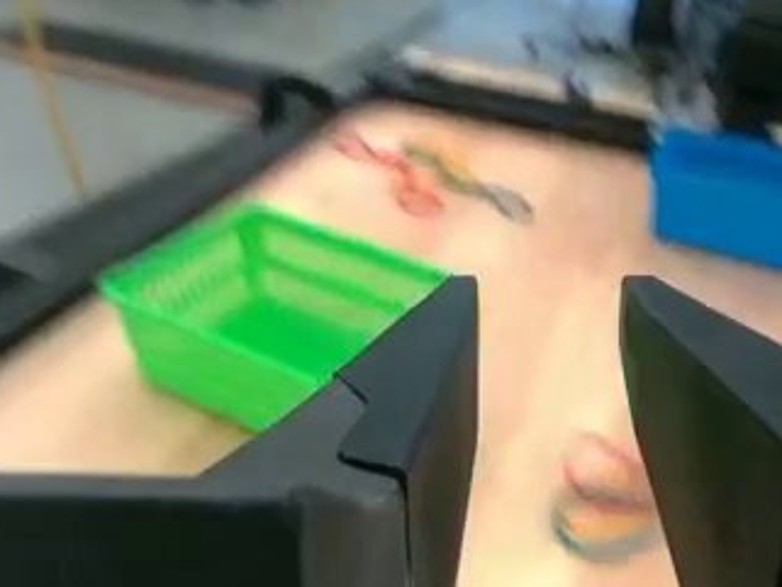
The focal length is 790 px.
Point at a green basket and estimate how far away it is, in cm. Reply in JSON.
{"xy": [259, 298], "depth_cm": 46.3}
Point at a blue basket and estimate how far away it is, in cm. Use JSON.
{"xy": [756, 203], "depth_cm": 55.3}
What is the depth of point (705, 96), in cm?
84.2
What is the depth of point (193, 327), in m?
0.35
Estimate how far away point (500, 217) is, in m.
0.60
